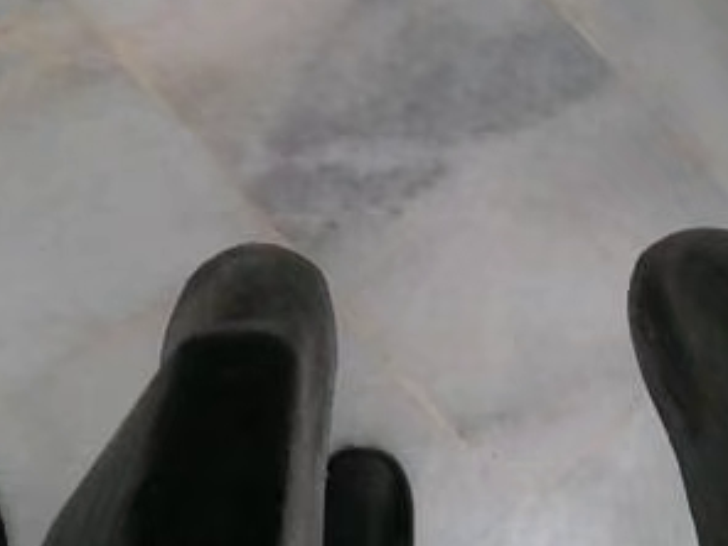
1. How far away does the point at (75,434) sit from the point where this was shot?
0.669 m
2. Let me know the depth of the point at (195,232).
0.679 m
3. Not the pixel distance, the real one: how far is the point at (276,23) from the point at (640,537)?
0.426 m
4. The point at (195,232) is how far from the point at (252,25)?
0.150 m
